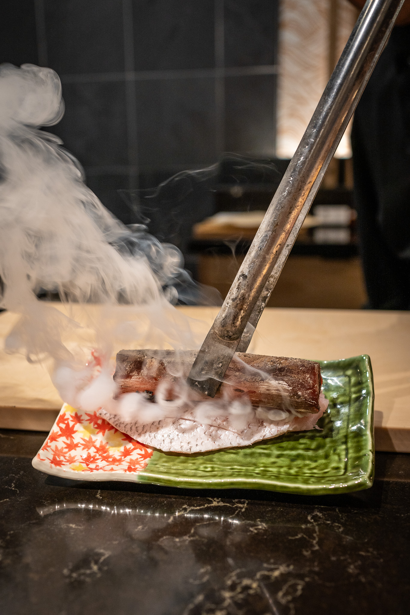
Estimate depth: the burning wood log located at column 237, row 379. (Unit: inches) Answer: approximately 16.9 in
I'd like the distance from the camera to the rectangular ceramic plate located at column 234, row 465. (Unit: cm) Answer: approximately 41.0 cm
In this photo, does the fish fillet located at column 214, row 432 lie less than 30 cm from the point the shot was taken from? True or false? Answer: false
